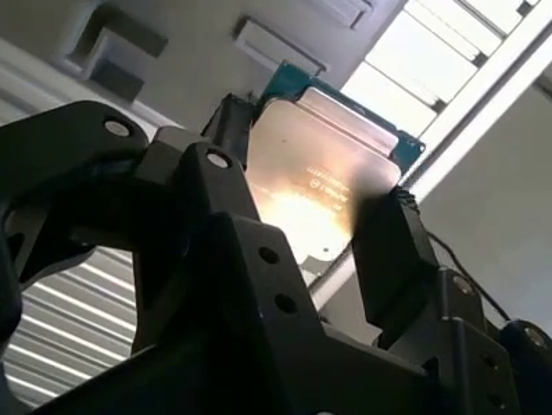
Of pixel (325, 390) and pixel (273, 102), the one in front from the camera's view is pixel (325, 390).
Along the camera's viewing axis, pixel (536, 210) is 139.2 cm out.
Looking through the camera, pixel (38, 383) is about 51.6 cm away.
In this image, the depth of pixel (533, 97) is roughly 121.9 cm.
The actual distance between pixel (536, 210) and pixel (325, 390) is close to 148.3 cm.
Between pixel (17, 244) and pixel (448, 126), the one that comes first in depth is pixel (17, 244).
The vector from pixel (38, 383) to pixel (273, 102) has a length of 47.9 cm.
